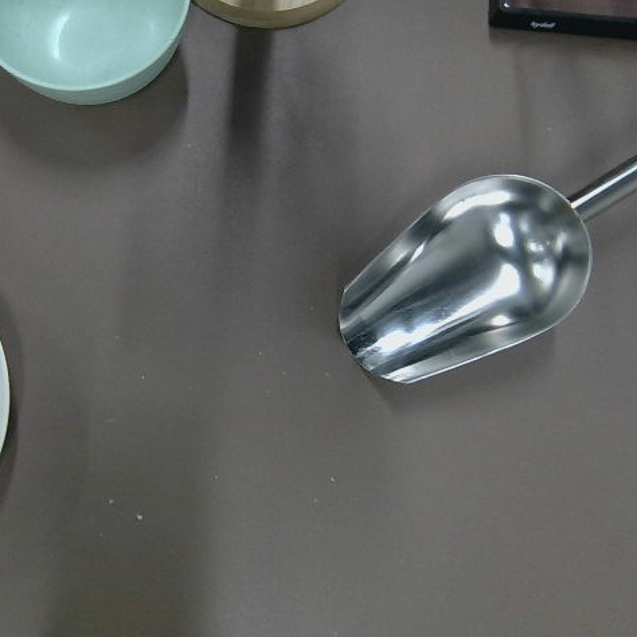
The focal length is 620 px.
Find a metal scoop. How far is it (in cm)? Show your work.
Location: (489, 270)
Edges: (475, 180), (541, 330)
Apparent size = √((541 − 475)² + (330 − 180)²) = 164 px
Physical size ≈ 9.6 cm
Depth = focal length × physical size / apparent size = 620 × 9.6 / 164 = 36.3 cm
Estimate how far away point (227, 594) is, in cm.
36.3
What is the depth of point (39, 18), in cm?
42.3
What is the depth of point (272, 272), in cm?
39.9
